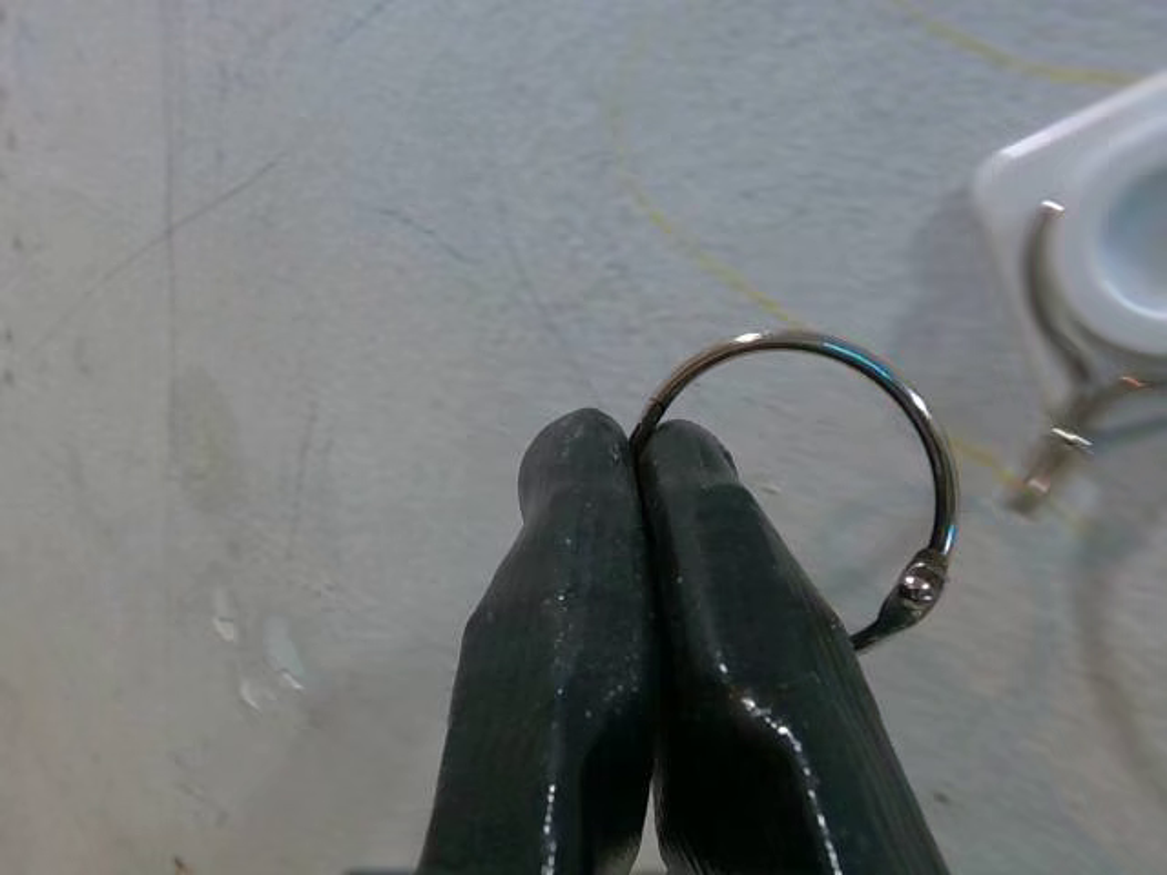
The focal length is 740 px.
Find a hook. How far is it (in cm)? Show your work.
Pixel: (1076, 392)
Opposite edges: (1068, 115), (1068, 471)
Apparent span = 471 − 115 = 356 px
Real span ≈ 5.2 cm
Distance = focal length × real span / apparent span = 740 × 5.2 / 356 = 10.8 cm
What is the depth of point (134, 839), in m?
0.385
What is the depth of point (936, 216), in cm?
11.9
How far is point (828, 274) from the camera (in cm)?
13.1
